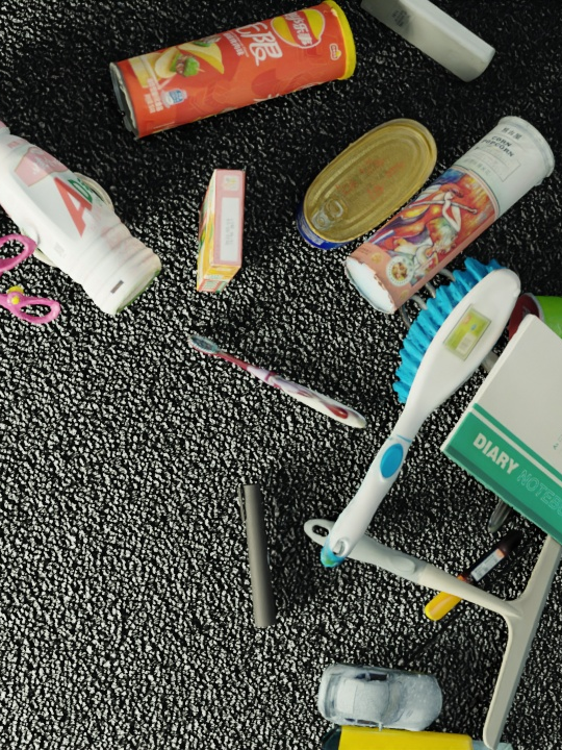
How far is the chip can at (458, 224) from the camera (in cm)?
90.5
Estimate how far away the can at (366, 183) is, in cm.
90.1
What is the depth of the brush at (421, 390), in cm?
87.4
